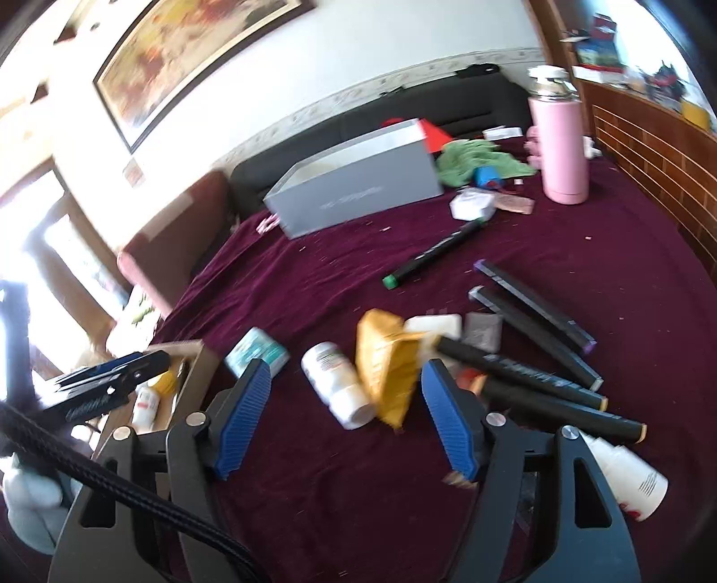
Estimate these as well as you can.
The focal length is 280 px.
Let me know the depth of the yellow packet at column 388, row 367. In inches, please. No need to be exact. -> 7 in
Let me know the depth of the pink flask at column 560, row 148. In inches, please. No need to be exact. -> 8 in
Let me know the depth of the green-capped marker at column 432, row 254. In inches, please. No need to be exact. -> 12 in
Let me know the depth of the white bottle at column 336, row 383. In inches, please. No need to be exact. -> 8 in
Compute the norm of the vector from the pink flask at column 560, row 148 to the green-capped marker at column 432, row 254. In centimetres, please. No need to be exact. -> 22 cm
